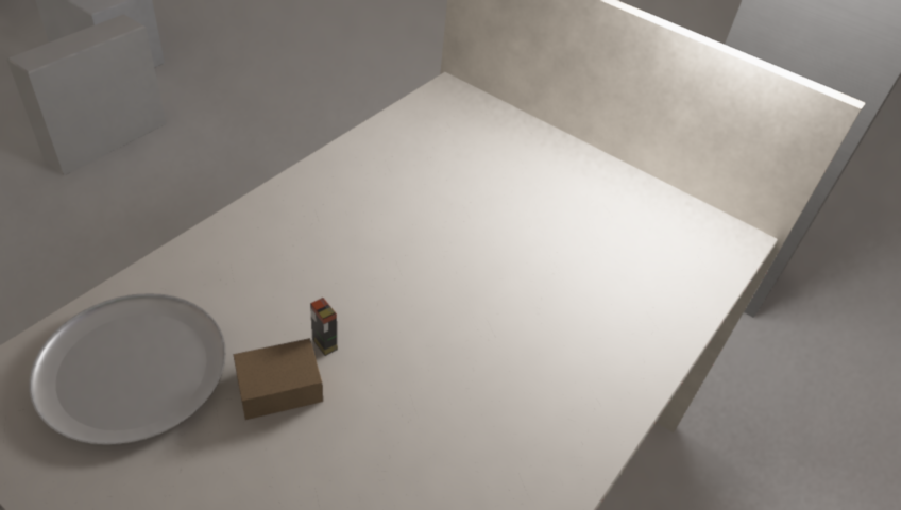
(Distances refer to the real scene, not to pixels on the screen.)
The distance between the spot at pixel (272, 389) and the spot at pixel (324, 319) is 4 inches.
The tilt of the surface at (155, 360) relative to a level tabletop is 0°.
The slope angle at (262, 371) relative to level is 0°.
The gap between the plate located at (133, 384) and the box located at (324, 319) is 5 inches.
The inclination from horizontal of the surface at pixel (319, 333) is 90°.
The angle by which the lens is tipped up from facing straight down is 45°.
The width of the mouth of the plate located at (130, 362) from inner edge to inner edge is 9 inches.
